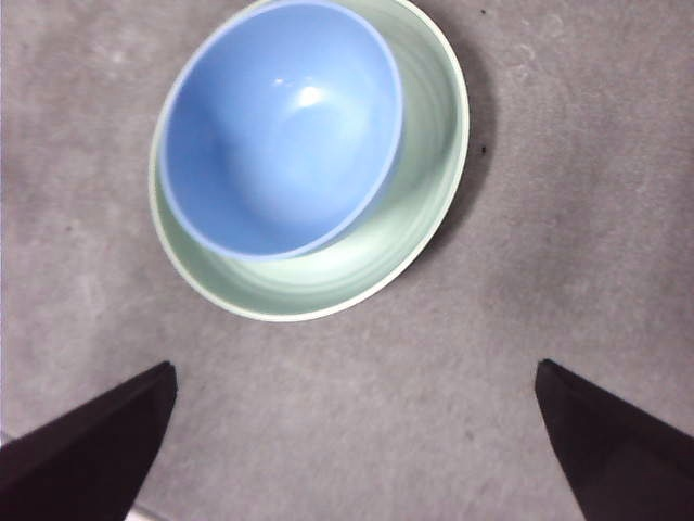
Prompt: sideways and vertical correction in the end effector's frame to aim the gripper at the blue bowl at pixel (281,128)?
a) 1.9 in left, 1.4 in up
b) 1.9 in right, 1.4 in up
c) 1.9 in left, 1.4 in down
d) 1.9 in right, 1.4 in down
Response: a

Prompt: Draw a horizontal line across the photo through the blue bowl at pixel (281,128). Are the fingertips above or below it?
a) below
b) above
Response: a

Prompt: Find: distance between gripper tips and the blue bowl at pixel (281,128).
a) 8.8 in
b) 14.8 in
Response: a

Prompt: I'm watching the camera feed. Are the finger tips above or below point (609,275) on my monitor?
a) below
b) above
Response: a

